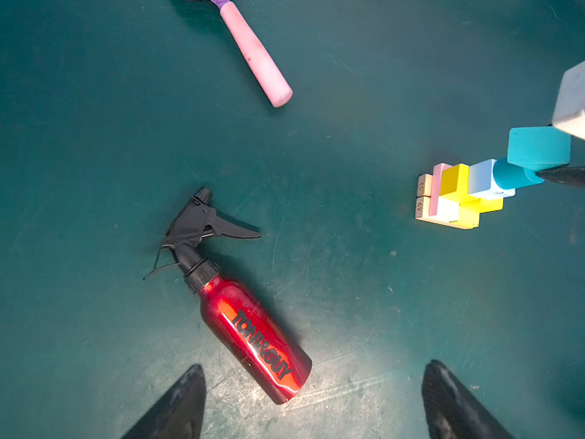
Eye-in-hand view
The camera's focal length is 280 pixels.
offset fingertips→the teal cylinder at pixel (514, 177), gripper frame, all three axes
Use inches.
7.3 inches right, 0.2 inches up and 7.1 inches forward.
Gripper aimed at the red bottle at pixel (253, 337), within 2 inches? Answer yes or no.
No.
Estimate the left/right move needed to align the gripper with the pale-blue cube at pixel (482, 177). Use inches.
6.8 inches right.
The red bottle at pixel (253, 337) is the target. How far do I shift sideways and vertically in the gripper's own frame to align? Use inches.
1.9 inches left and 4.1 inches down.
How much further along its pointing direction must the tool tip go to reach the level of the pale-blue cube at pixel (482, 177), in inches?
8.1 inches.
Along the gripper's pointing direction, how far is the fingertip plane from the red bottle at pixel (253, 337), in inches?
4.4 inches.
